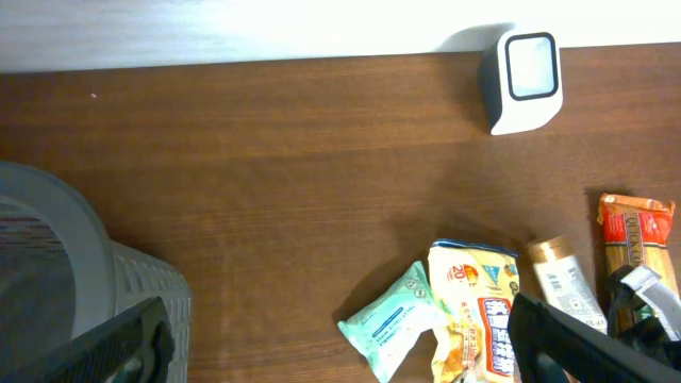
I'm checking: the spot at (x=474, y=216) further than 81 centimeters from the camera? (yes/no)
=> No
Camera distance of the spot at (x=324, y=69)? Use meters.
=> Approximately 0.517 meters.
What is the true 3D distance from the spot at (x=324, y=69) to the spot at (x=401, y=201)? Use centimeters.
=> Best guess: 22.8 centimeters.
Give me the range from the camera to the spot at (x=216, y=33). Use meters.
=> Somewhere near 0.452 meters.
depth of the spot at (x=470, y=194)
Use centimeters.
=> It's 49.2 centimeters away.
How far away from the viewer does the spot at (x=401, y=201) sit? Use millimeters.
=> I'd say 481 millimeters.
